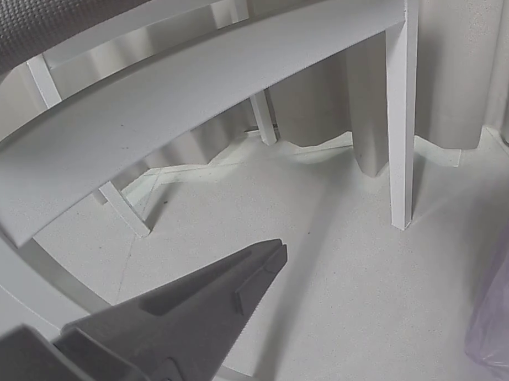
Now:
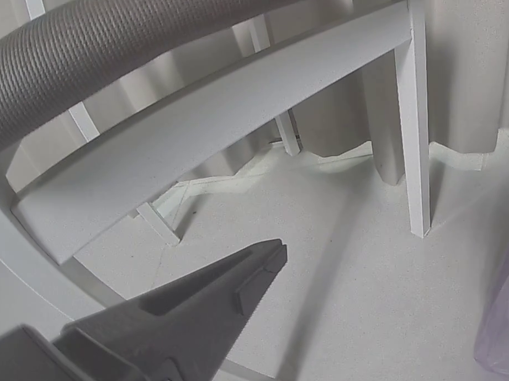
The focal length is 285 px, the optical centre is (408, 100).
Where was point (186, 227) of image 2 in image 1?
[156, 218]
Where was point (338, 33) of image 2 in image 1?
[334, 6]
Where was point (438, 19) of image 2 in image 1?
[427, 8]
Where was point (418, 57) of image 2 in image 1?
[410, 42]
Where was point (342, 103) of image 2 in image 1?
[322, 91]
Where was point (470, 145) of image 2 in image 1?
[451, 140]
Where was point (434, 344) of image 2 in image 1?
[417, 339]
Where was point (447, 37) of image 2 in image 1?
[435, 28]
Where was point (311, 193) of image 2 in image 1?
[288, 184]
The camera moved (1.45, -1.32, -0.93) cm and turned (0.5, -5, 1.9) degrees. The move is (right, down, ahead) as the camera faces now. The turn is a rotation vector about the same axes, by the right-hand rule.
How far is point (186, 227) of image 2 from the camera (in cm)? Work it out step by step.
Match in image 1: (156, 218)
Lens distortion: too large to triangulate
Depth ≈ 46.7 cm
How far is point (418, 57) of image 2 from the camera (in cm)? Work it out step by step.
Match in image 1: (410, 42)
Lens distortion: small
With the camera's turn undone = (410, 42) rotated by (-0.5, 5, -1.9) degrees = (433, 44)
Shift in x = 433 - 418 = 15 px
Pixels from centre = 433 - 408 = 25 px
Depth = (focal length * move right - pixels from centre * move ahead) / shift = (285 * 1.45 - 25 * (-0.93)) / 15 = (413.25 - (-23.25)) / 15 = 436.5 / 15 = 29.1 cm
